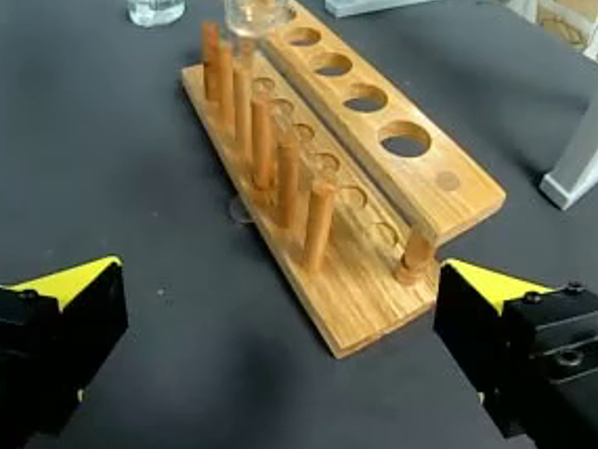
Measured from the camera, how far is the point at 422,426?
0.184 meters

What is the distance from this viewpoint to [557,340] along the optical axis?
7.2 centimetres

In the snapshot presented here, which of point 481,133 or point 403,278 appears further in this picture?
point 481,133

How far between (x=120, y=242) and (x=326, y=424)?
0.487 feet

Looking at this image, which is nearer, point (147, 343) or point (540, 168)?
point (147, 343)

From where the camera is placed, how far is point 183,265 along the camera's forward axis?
0.234 m

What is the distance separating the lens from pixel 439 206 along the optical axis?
0.500ft

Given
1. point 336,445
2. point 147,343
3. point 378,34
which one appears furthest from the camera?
point 378,34

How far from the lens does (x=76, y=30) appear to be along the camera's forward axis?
388mm

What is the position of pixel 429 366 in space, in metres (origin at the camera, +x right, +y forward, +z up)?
(0.062, 0.202, -0.071)

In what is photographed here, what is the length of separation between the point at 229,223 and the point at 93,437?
0.141m

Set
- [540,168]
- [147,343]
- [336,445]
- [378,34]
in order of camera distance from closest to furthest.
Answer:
[336,445]
[147,343]
[540,168]
[378,34]

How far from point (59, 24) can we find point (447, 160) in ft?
1.430

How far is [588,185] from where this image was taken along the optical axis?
0.260 m

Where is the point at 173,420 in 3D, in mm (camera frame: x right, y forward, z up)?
(-55, 183, -93)

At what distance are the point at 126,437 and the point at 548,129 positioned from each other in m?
0.346

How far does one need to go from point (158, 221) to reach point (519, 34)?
403 millimetres

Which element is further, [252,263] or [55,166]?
[55,166]

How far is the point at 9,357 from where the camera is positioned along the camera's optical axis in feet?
0.192

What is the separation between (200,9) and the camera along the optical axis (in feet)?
1.363

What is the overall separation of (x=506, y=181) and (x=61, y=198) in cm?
29.1

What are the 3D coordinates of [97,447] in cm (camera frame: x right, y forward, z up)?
(-8.7, 17.0, -10.9)

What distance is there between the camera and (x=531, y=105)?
0.324 meters
